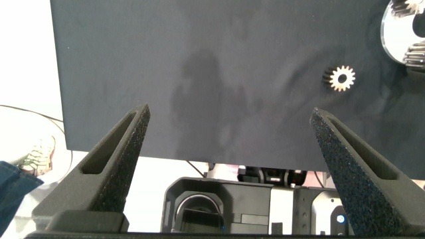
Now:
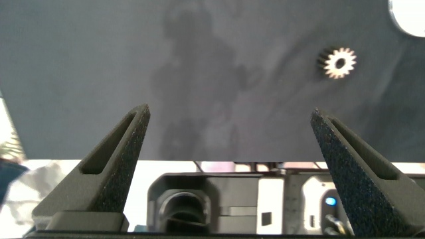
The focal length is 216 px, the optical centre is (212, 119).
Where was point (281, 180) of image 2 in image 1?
[292, 192]
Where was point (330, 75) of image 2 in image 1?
[334, 88]
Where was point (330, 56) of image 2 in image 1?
[333, 72]
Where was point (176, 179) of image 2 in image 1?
[192, 182]
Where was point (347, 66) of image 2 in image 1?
[348, 81]
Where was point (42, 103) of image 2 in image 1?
[92, 100]
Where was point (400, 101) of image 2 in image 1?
[399, 117]
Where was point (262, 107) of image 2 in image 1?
[275, 115]
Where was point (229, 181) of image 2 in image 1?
[242, 189]
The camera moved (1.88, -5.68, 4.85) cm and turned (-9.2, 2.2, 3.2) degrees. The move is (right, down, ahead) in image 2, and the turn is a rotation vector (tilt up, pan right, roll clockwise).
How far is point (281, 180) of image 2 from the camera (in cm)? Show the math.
In image 1: (292, 192)
Lens distortion: small
Without the rotation = (292, 192) rotated by (9.2, -2.2, -3.2) degrees = (283, 150)
Parallax in y = 150 − 180 = -30 px
Pixels from centre = 150 − 119 = 31 px
Depth = (focal length × move down − pixels from centre × move ahead) ÷ parallax = (216 × (-5.68) − 31 × 4.85) ÷ (-30) = (-1226.88 − 150.35) ÷ (-30) = -1377.23 ÷ (-30) = 45.9 cm
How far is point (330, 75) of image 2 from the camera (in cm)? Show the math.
In image 1: (334, 88)
Lens distortion: small
Without the rotation = (334, 88) rotated by (9.2, -2.2, -3.2) degrees = (325, 46)
Parallax in y = 46 − 75 = -29 px
Pixels from centre = 46 − 119 = -73 px
Depth = (focal length × move down − pixels from centre × move ahead) ÷ parallax = (216 × (-5.68) − (-73) × 4.85) ÷ (-29) = (-1226.88 − (-354.05)) ÷ (-29) = -872.83 ÷ (-29) = 30.1 cm
